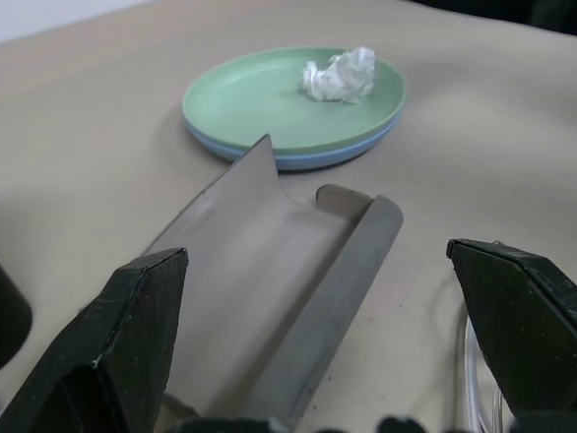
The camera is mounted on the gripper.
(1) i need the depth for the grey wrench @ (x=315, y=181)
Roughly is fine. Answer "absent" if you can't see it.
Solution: absent
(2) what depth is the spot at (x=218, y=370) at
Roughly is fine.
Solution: Around 17cm.
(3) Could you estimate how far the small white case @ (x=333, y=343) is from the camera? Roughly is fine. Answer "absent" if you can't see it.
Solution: absent
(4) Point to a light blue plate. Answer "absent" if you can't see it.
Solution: (x=289, y=159)
